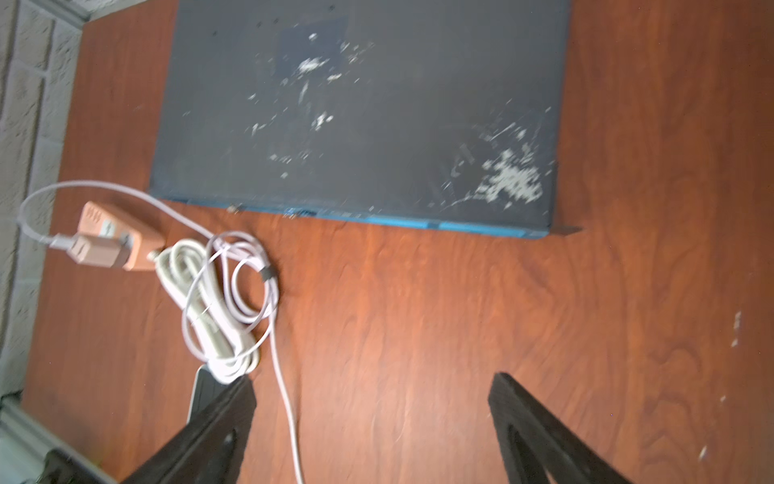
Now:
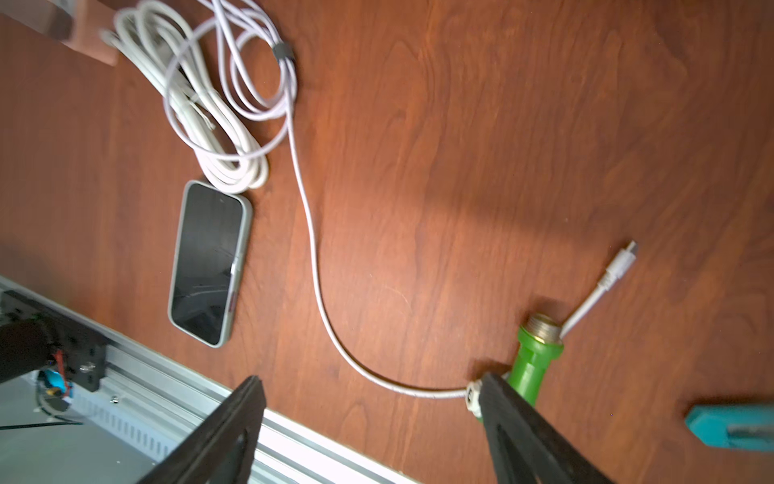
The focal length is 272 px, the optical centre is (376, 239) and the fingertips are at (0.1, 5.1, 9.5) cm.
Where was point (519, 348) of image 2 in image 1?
out of view
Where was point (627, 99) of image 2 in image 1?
[514, 317]
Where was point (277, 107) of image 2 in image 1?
[264, 312]
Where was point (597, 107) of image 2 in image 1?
[493, 321]
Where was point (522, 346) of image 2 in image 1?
out of view
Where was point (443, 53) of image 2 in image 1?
[378, 275]
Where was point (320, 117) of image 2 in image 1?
[296, 317]
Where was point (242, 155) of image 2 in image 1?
[237, 356]
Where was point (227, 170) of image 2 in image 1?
[226, 366]
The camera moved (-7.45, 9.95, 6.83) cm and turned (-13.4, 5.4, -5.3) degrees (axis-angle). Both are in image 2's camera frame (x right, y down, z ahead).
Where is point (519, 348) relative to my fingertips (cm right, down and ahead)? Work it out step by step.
Same point in image 1: out of view, so can't triangulate
Depth: about 19.6 cm
Right of the camera: about 10.4 cm
Down from the camera: about 7.4 cm
Offset = (right, down, depth) - fingertips = (10.4, 7.4, 19.6) - (0.1, 5.1, 9.5) = (10.3, 2.3, 10.1) cm
Between the fingers? no
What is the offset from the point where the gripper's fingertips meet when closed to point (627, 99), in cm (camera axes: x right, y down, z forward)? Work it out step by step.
Same point in image 1: (514, 317)
Lens distortion: small, but non-square pixels can throw off triangulation
Depth: about 17.7 cm
Right of the camera: about 16.4 cm
Down from the camera: about -8.5 cm
Offset = (right, down, depth) - fingertips = (16.4, -8.5, 17.7) - (0.1, 5.1, 9.5) = (16.3, -13.6, 8.2) cm
Between the fingers? no
